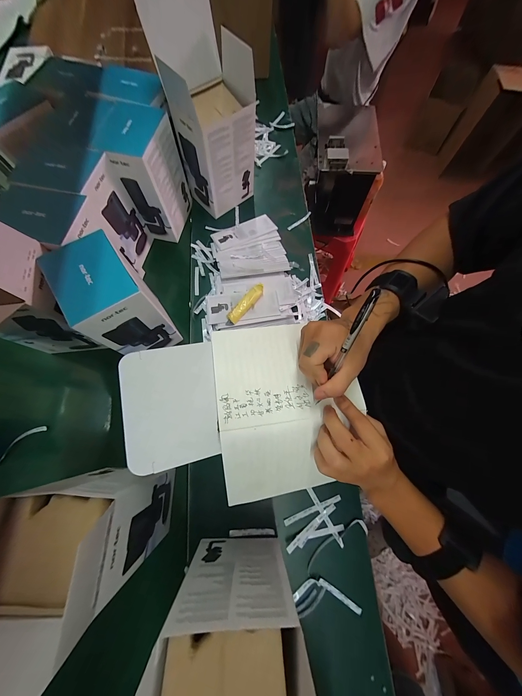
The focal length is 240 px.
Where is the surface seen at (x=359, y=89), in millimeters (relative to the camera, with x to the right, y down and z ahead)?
(399, -1053, 971)

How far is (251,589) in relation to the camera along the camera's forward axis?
12.13 inches

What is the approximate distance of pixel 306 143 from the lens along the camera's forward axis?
1234 millimetres

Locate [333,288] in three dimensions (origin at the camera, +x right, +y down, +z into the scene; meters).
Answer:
(0.399, -0.331, 1.323)

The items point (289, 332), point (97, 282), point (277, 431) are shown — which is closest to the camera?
point (277, 431)

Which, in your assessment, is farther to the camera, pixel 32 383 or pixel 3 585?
pixel 32 383

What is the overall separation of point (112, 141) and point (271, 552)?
816 millimetres

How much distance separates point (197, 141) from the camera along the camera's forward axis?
0.53 m

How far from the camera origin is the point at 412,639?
100.4 centimetres

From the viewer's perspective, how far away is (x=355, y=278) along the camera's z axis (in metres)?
1.50

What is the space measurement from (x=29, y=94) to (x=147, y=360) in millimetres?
705

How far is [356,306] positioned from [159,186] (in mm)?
526

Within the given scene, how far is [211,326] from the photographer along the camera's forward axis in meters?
0.59

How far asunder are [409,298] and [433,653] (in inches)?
62.71

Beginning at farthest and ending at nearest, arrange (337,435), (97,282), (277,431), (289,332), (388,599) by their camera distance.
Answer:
(388,599) > (97,282) > (289,332) > (277,431) > (337,435)

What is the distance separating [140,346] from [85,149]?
0.40m

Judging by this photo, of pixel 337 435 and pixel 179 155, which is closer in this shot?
pixel 337 435

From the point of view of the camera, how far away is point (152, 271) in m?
0.78

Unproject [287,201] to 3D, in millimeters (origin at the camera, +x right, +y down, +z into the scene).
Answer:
(84, -463, 753)

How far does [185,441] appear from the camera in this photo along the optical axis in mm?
288

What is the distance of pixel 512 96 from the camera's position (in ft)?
4.62

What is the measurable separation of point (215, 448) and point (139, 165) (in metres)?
0.56
